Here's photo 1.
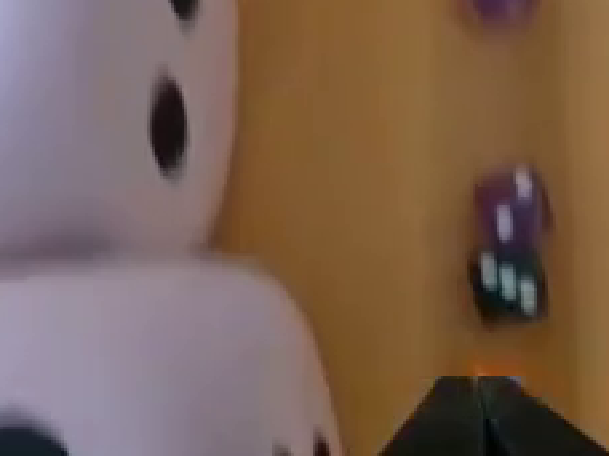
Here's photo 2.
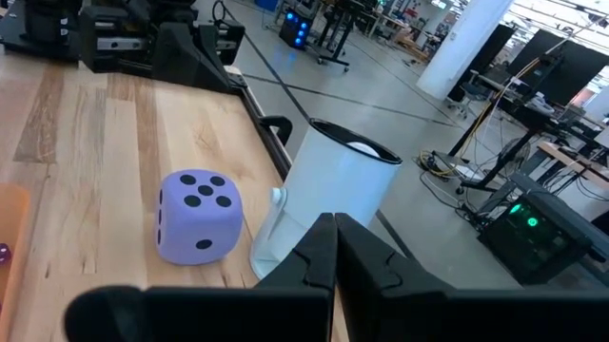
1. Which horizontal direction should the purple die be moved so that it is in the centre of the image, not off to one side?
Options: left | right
right
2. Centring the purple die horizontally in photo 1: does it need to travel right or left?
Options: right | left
left
